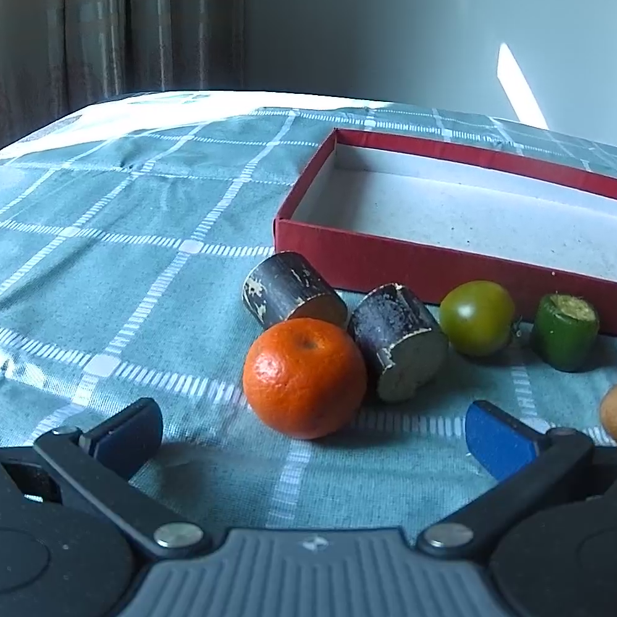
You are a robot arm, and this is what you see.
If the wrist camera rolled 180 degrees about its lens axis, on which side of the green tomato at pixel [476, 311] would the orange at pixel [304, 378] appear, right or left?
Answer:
Right.
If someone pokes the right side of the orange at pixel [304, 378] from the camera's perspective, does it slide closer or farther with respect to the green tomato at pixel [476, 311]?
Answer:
Farther.
